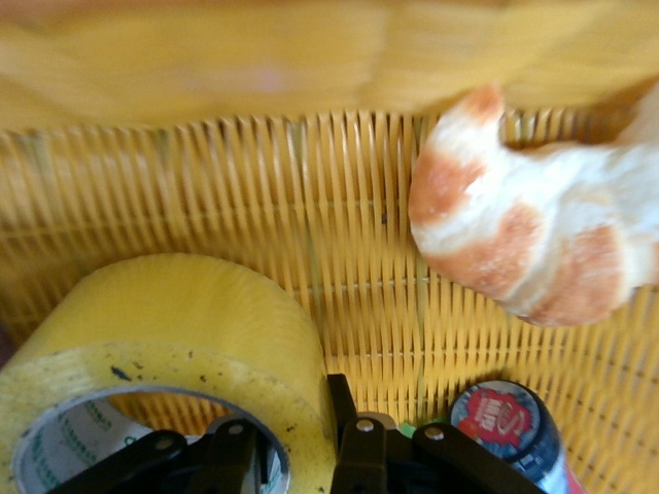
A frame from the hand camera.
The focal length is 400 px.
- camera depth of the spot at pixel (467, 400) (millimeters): 198
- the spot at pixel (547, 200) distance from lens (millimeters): 119
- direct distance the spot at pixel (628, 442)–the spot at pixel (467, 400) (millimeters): 79
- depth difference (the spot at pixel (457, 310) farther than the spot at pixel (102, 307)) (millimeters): 77
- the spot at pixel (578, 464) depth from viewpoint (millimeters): 218
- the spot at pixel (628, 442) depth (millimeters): 193
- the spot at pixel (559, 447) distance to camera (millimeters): 176
